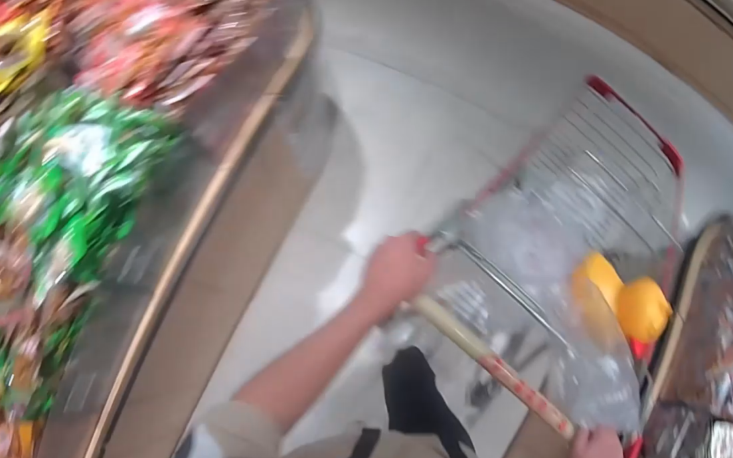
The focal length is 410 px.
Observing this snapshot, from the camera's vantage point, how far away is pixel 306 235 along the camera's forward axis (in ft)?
4.826

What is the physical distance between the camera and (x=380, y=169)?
1680 mm

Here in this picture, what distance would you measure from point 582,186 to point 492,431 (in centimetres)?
99.4

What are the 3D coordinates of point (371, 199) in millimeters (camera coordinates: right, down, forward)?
(19, -113, 1607)

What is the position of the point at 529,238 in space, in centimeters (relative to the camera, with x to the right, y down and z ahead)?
(31.7, 1.3, 75.6)

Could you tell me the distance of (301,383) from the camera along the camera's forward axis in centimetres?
40.8

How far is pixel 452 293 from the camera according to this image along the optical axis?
1556 millimetres

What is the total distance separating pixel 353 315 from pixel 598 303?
15.84 inches

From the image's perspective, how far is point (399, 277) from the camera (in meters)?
0.514

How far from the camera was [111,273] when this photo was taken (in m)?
0.607

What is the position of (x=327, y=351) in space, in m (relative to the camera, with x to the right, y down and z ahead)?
(-0.041, 0.133, 0.432)

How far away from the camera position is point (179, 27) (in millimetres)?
613

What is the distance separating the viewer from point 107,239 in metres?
0.571

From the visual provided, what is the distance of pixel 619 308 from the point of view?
67.1 cm
